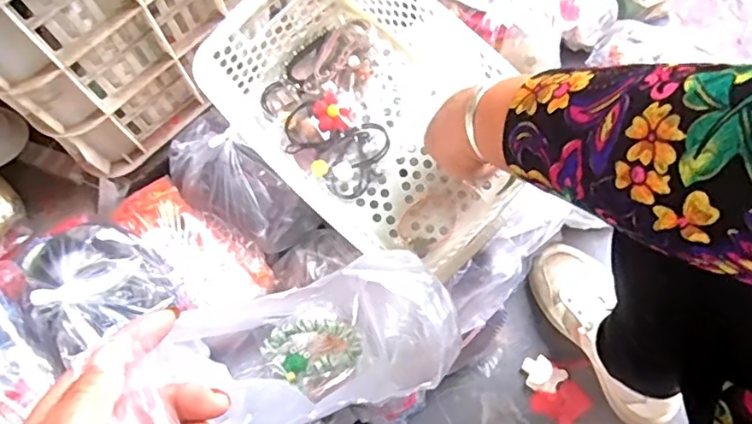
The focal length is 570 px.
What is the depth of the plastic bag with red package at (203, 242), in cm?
55.7
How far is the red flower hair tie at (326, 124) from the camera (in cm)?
55.1
